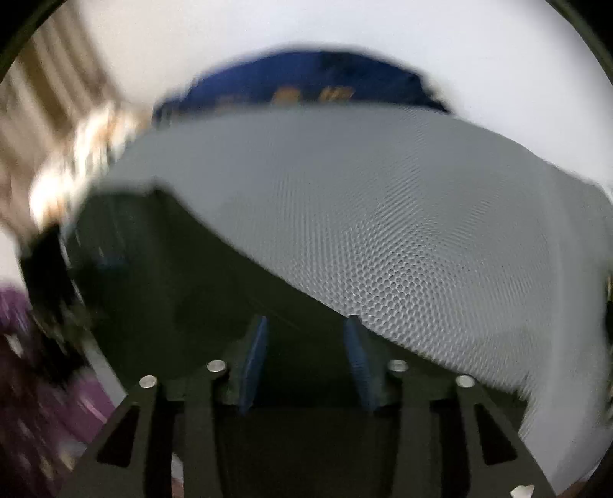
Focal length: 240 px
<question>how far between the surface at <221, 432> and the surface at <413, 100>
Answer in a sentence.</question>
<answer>In the real scene, the surface at <221, 432> and the surface at <413, 100> are separated by 459 mm, point to point.</answer>
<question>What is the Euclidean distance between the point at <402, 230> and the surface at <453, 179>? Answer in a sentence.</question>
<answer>The straight-line distance between the point at <402, 230> and the surface at <453, 179> is 107 mm.</answer>
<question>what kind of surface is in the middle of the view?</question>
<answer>a plain grey surface</answer>
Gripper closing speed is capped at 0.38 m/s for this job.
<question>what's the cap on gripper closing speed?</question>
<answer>The closing speed is capped at 0.38 m/s.</answer>
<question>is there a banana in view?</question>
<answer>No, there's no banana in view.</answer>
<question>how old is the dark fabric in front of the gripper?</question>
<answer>can't tell from a photo</answer>
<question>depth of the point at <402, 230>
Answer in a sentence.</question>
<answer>The picture puts the point at <402, 230> at a depth of 202 mm.</answer>
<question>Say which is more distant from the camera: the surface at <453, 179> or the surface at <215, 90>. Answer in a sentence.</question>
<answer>As for the surface at <453, 179> and the surface at <215, 90>, the farther away is the surface at <215, 90>.</answer>
